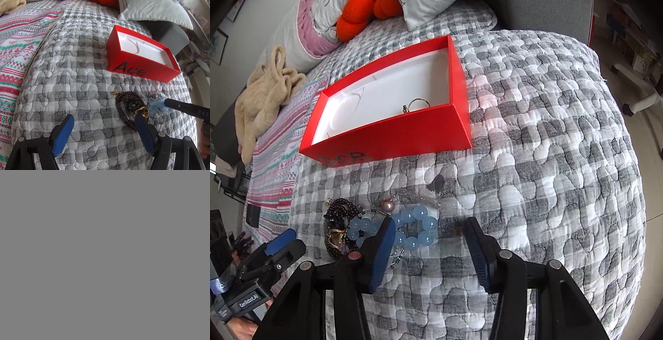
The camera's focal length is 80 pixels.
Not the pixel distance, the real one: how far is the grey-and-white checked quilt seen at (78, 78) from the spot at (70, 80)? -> 15 millimetres
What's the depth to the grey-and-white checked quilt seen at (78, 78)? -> 160 millimetres
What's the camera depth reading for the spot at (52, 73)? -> 150 millimetres
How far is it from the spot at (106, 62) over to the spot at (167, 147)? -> 182 millimetres
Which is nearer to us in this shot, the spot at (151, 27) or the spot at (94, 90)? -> The spot at (94, 90)
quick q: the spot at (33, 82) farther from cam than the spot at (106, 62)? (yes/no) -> No
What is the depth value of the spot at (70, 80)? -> 153 millimetres
